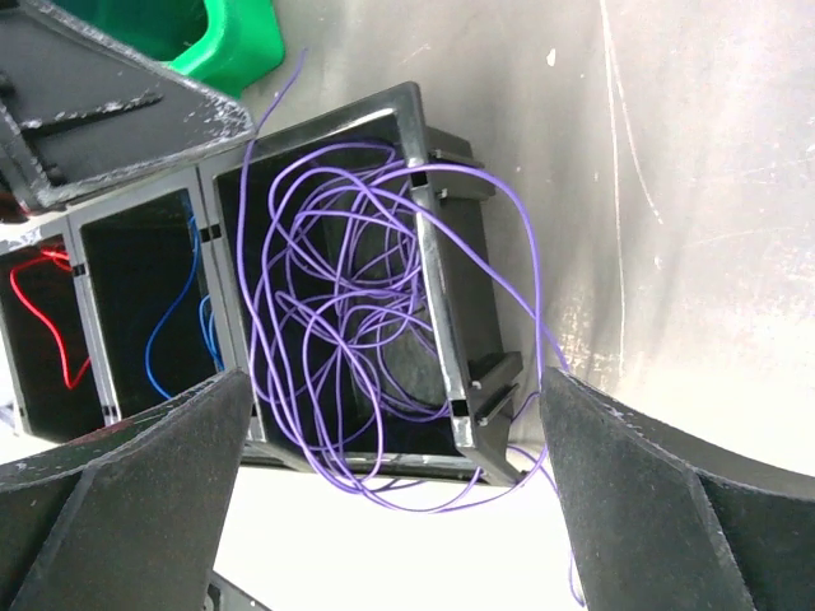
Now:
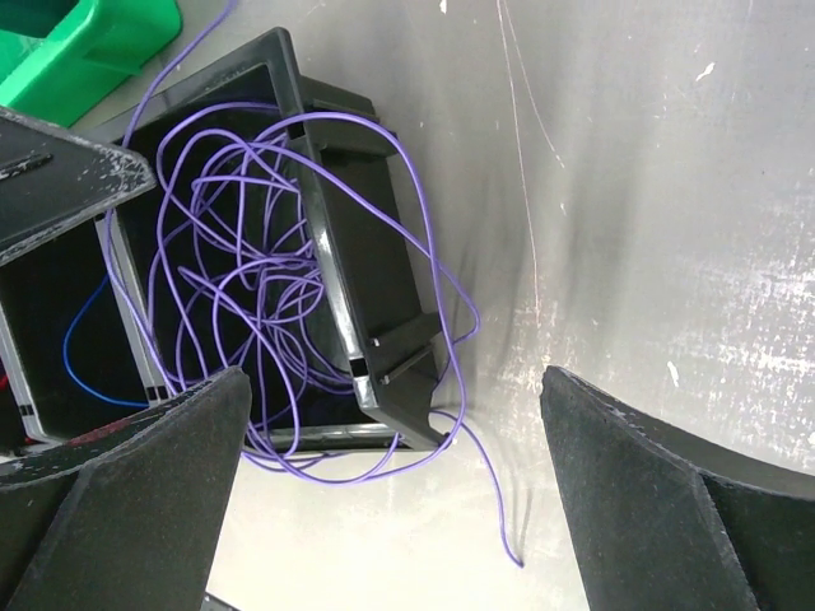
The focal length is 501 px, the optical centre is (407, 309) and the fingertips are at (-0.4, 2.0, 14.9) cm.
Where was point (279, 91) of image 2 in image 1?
[406, 140]
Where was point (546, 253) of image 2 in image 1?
[636, 304]
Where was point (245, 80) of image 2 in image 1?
[368, 125]
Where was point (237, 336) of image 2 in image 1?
[319, 357]
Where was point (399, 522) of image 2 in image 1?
[472, 554]
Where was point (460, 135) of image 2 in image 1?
[557, 183]
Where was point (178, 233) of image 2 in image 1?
[280, 258]
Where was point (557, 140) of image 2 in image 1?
[656, 196]
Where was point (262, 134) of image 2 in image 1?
[381, 178]
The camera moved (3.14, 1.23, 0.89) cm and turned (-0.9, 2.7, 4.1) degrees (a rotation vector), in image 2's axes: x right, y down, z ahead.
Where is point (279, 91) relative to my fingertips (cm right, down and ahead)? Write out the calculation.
In image 1: (406, 140)
Lens distortion: small
Without the rotation = (406, 140) rotated by (0.9, -2.7, -4.1) degrees = (370, 132)
Parallax in x = 370 − 279 = 91 px
Pixels from centre = 370 − 407 = -37 px
Depth = (focal length × move right − pixels from centre × move ahead) ÷ parallax = (501 × 3.14 − (-37) × 0.89) ÷ 91 = (1573.14 − (-32.93)) ÷ 91 = 1606.07 ÷ 91 = 17.6 cm
Right of the camera = (x − centre x) × depth ÷ focal length = (279 − 407) × 17.6 ÷ 501 = -4.5 cm
Down from the camera = (y − centre y) × depth ÷ focal length = (91 − 309) × 17.6 ÷ 501 = -7.7 cm
From the fingertips = (right, down, depth) − fingertips = (-4.5, -7.7, 17.6) − (-0.4, 2.0, 14.9) = (-4.1, -9.7, 2.7) cm
Would the fingertips close on that exact spot? no
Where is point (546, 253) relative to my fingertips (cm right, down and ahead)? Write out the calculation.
In image 1: (636, 304)
Lens distortion: small
Without the rotation = (636, 304) rotated by (0.9, -2.7, -4.1) degrees = (607, 281)
Parallax in x = 607 − 546 = 61 px
Pixels from centre = 607 − 407 = 200 px
Depth = (focal length × move right − pixels from centre × move ahead) ÷ parallax = (501 × 3.14 − 200 × 0.89) ÷ 61 = (1573.14 − 178) ÷ 61 = 1395.14 ÷ 61 = 22.9 cm
Right of the camera = (x − centre x) × depth ÷ focal length = (546 − 407) × 22.9 ÷ 501 = 6.4 cm
Down from the camera = (y − centre y) × depth ÷ focal length = (253 − 309) × 22.9 ÷ 501 = -2.6 cm
From the fingertips = (right, down, depth) − fingertips = (6.4, -2.6, 22.9) − (-0.4, 2.0, 14.9) = (6.8, -4.6, 8.0) cm
Would the fingertips close on that exact spot? no
